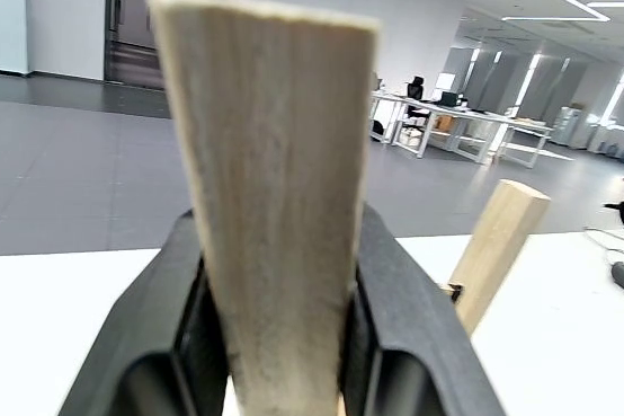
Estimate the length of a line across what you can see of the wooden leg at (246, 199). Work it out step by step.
Actual size ≈ 6.7 cm
Edge pixels: (231, 372), (264, 3)
Apparent size = √((264 − 231)² + (372 − 3)²) = 370 px
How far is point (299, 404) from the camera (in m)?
0.07
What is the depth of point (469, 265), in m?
0.21
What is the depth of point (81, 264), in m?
0.39
